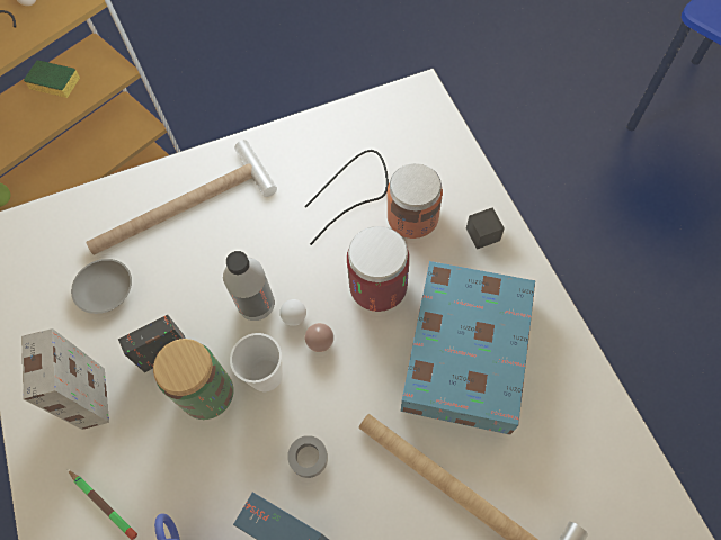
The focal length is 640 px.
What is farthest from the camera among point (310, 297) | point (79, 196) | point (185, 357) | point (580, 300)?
point (580, 300)

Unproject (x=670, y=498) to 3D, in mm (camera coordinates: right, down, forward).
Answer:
(410, 303, 850)

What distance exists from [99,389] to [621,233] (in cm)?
153.3

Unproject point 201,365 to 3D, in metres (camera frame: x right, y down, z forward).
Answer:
(-0.200, 0.120, 0.808)

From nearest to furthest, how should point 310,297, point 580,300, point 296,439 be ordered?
1. point 296,439
2. point 310,297
3. point 580,300

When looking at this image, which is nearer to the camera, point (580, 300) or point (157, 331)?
point (157, 331)

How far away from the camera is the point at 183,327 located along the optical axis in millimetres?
978

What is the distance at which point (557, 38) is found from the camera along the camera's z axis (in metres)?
2.242

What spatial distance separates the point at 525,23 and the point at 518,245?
154.8 cm

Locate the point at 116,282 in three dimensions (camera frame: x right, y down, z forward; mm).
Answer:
(-383, 20, 1010)

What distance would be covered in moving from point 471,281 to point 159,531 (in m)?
0.524

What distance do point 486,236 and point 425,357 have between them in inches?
8.99

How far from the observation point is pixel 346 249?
1029 mm

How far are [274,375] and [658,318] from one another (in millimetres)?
1312

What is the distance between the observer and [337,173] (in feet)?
3.567

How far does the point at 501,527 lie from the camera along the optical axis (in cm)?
81.8

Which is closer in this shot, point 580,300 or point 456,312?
point 456,312

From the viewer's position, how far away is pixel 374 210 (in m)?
1.058

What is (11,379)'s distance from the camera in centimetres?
95.0

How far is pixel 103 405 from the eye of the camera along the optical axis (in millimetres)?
908

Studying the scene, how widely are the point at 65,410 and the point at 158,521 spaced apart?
19.1cm

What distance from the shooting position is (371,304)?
0.952 metres
